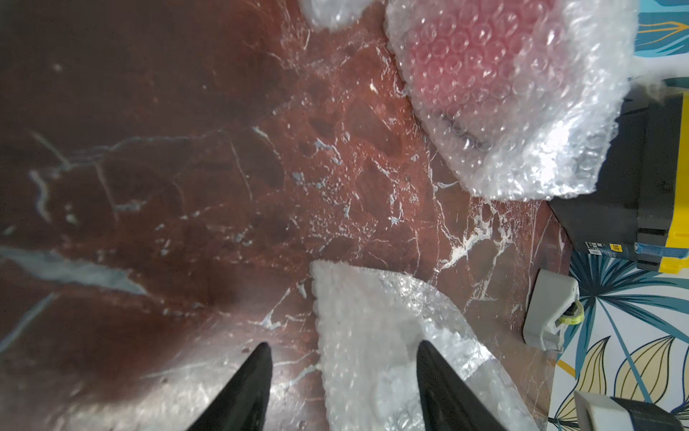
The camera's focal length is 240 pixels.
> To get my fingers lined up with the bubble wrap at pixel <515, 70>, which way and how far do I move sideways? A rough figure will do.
8 cm right
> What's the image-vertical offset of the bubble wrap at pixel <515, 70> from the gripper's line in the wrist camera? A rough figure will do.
9 cm up
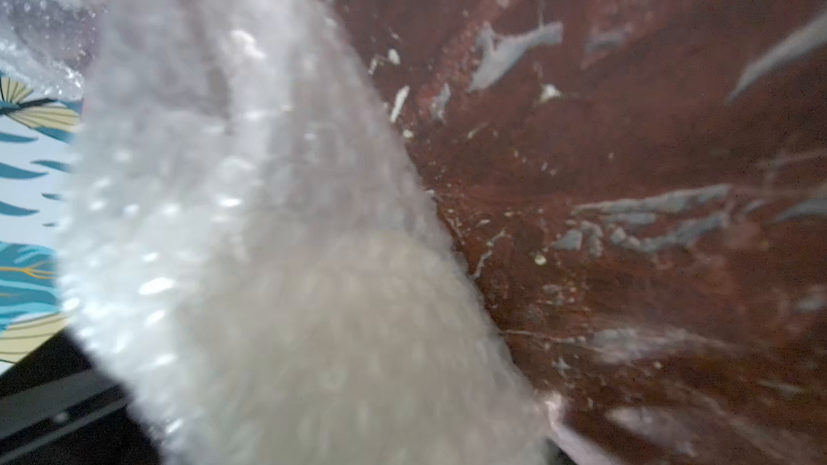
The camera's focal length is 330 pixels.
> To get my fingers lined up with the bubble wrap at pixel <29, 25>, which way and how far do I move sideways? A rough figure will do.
28 cm left
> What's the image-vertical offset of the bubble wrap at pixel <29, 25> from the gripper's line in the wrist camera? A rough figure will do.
13 cm up
